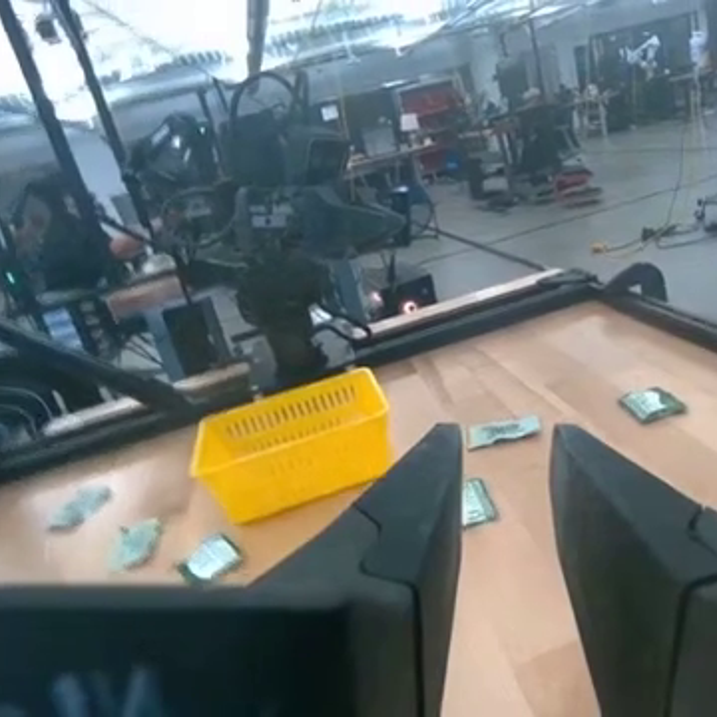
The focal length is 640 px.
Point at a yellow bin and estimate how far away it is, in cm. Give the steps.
Pixel: (287, 449)
Opposite edges: (197, 479), (386, 416)
Span in the image = √((386 − 197)² + (479 − 416)²) = 199 px
Physical span ≈ 14.5 cm
Depth = focal length × physical span / span in the image = 640 × 14.5 / 199 = 46.6 cm
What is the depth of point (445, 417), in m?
0.594
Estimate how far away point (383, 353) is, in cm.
76.8
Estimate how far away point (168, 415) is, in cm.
72.9
